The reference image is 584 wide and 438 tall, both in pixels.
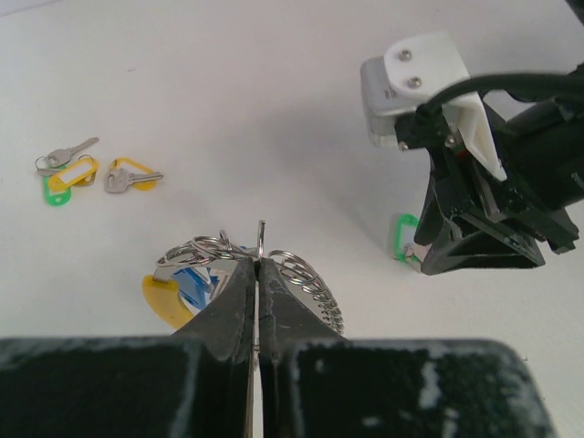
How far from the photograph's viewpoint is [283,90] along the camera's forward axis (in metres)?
0.442

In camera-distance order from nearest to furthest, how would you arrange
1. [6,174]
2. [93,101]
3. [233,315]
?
[233,315]
[6,174]
[93,101]

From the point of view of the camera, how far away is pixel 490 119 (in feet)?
0.700

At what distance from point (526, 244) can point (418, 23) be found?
1.310 feet

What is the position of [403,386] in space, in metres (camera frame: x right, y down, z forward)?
(0.009, 0.013, 0.032)

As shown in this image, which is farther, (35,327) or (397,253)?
(397,253)

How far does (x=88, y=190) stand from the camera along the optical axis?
1.151 ft

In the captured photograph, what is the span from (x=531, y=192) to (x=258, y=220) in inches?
8.29

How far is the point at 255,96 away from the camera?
0.433 m

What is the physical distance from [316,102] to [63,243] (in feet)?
0.952

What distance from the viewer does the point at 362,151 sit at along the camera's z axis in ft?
1.328

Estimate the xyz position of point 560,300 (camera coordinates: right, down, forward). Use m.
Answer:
(0.220, 0.067, 0.338)

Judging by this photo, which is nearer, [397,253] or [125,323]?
[125,323]

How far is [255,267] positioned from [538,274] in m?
0.310

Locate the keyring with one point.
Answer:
[309,285]

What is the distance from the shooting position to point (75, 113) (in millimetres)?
398

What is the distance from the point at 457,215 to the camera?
0.693 ft

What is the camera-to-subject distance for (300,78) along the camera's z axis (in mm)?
455
